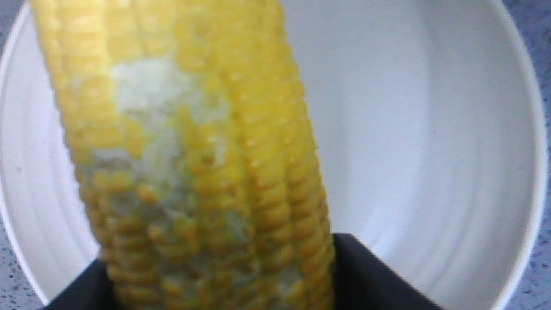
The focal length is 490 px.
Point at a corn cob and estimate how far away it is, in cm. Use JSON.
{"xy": [171, 65], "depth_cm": 8.3}
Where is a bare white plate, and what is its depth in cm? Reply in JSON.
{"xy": [416, 72], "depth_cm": 16.4}
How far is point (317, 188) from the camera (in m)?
0.100
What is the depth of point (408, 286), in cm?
9.3
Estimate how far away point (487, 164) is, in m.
0.157
